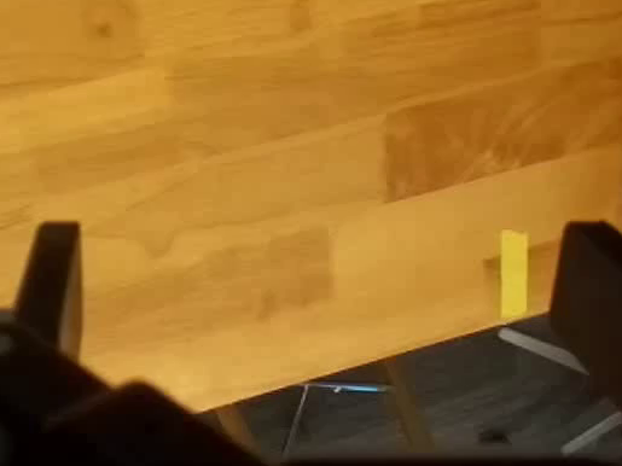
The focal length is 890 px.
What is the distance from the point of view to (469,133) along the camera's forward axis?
70.0cm

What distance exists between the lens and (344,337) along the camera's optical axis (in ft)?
2.46

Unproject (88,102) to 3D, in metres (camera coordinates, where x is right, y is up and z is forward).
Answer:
(-0.149, 0.088, 0.577)

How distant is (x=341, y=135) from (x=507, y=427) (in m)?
1.45

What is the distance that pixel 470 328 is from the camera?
79.2 cm

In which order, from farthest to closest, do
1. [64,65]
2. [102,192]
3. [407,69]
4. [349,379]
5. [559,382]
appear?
[559,382], [349,379], [407,69], [102,192], [64,65]

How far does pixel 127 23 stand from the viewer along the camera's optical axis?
563 mm

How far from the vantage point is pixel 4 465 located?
110 mm

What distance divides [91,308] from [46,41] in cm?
20.7

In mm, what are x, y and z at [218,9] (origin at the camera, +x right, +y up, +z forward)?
(-62, 150, 582)

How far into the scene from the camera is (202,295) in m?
0.68

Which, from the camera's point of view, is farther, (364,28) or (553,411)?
(553,411)

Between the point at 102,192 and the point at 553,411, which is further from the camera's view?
the point at 553,411

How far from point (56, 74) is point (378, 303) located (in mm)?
329

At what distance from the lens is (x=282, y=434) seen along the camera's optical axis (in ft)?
5.63

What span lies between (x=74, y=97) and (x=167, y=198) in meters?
0.10

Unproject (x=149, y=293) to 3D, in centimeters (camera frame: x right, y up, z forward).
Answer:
(-12.2, -4.6, 66.2)

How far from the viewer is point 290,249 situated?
69.1 cm

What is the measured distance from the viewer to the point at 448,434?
1.93 meters

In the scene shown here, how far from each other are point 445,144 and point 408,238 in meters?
0.08

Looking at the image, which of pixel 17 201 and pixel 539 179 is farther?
pixel 539 179

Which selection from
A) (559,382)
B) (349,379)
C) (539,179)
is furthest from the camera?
(559,382)

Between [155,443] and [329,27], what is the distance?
1.818ft
